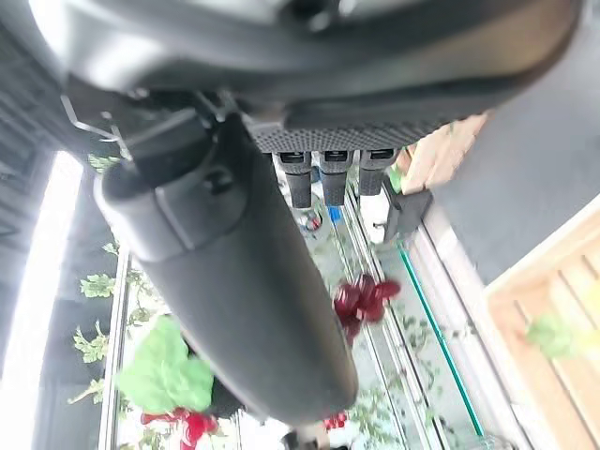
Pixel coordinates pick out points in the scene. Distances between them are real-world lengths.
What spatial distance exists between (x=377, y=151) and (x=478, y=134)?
0.67m

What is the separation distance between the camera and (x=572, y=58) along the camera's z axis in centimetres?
40.0

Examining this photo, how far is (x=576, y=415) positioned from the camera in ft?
1.53

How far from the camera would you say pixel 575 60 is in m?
0.40

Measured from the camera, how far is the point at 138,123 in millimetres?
49

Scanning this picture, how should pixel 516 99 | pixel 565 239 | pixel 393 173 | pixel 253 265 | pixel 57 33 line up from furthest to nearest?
pixel 393 173 → pixel 516 99 → pixel 565 239 → pixel 253 265 → pixel 57 33

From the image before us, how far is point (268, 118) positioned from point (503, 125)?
0.69m

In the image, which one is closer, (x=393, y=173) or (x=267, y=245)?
(x=267, y=245)

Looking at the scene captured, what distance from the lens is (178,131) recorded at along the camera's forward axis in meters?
0.05

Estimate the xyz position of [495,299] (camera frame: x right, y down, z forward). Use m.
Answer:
(0.393, 0.135, 0.567)

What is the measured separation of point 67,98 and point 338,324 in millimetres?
91

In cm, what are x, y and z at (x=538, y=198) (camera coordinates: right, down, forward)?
(45.8, -6.4, 54.2)

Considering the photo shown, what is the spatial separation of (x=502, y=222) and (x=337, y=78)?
2.541 feet

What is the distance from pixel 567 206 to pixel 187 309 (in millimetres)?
646

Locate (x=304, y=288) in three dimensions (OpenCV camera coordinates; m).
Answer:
(0.001, 0.015, 0.074)

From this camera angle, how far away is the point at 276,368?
0.07m

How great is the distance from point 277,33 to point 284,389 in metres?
0.08

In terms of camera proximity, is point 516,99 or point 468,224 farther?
point 468,224

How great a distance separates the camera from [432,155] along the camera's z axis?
2.193ft

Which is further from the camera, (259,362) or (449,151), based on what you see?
(449,151)

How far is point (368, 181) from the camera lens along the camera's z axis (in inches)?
6.62

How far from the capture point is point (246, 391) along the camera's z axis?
7.8 cm

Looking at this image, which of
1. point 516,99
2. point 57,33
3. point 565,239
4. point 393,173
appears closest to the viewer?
point 57,33
